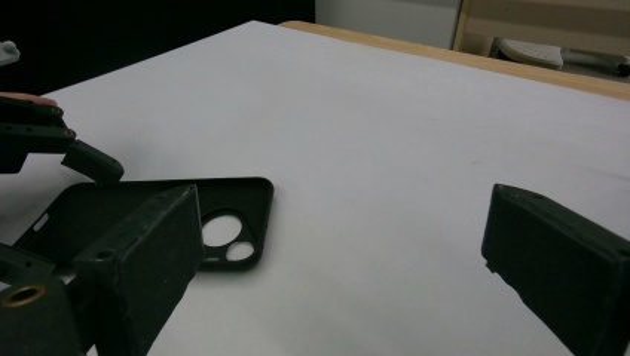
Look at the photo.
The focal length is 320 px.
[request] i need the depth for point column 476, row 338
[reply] In camera coordinates, point column 476, row 338 has a depth of 6.2 inches.
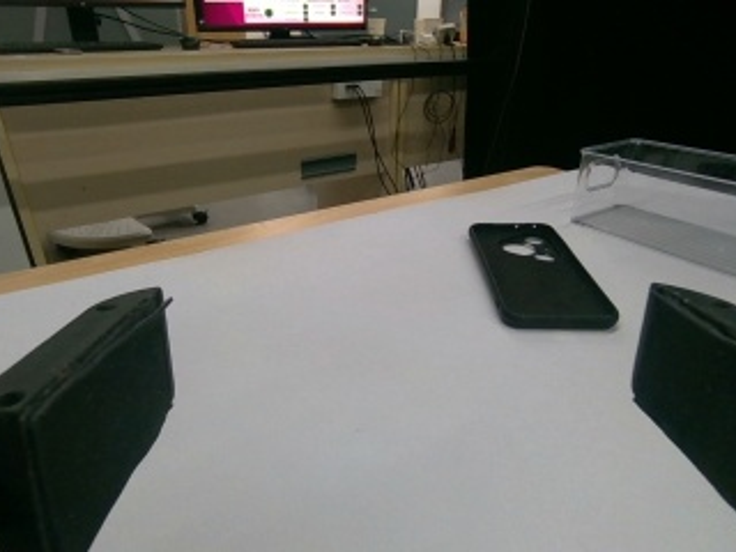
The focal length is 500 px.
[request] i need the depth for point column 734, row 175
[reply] In camera coordinates, point column 734, row 175 has a depth of 17.8 inches.
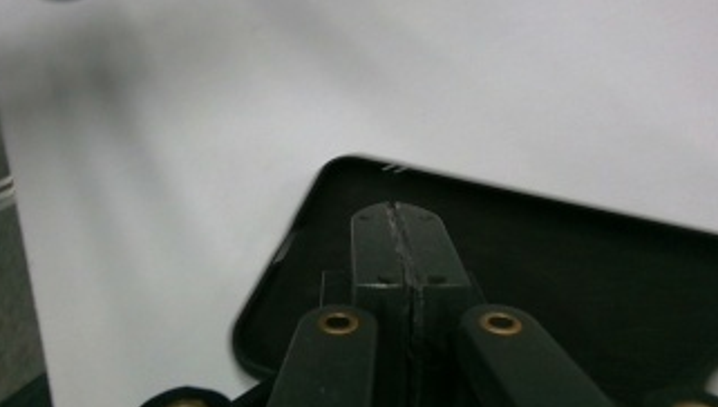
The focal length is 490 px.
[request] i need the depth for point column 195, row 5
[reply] In camera coordinates, point column 195, row 5 has a depth of 9.5 inches.
